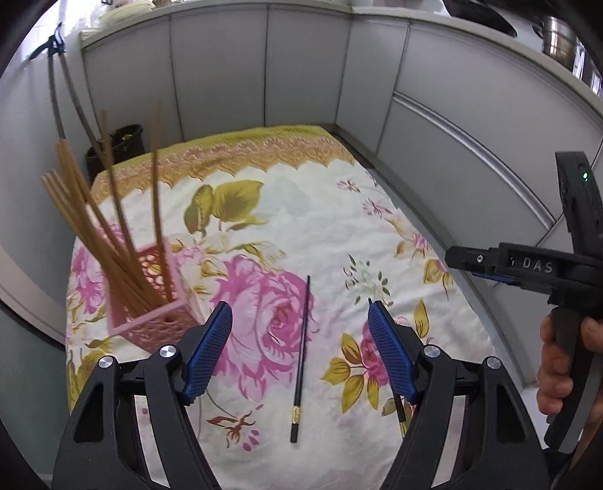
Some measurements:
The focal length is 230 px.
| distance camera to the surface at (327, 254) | 31.4 centimetres. |
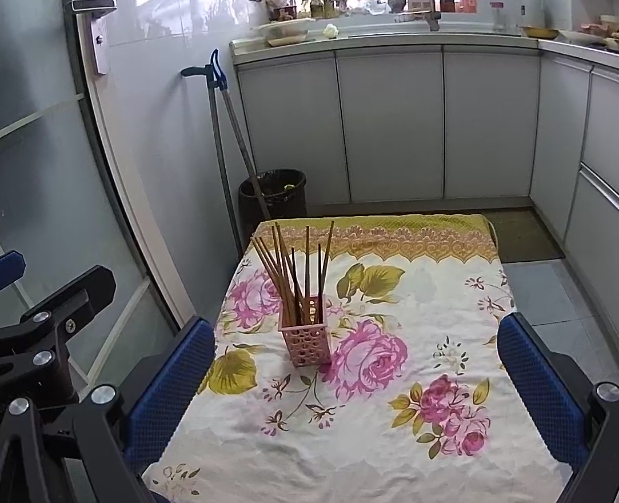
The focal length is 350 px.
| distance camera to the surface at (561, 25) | 105.6 centimetres. |
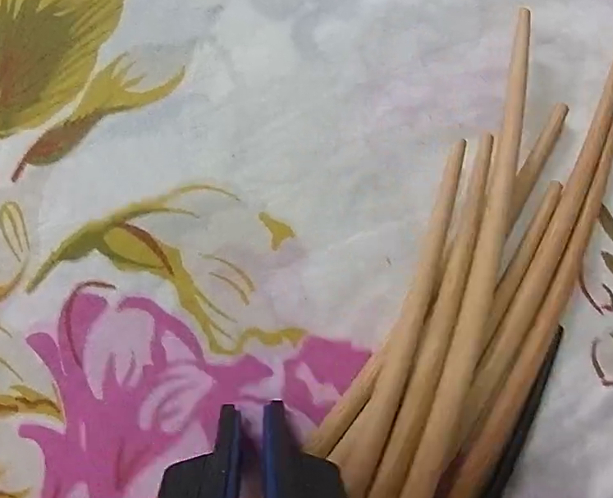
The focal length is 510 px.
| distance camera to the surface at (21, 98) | 15.1 centimetres. |
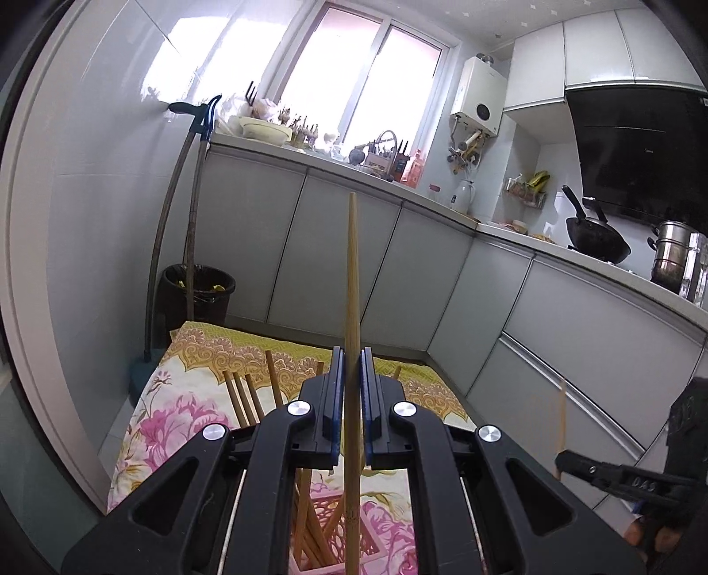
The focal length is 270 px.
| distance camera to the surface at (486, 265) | 107.3 centimetres. |
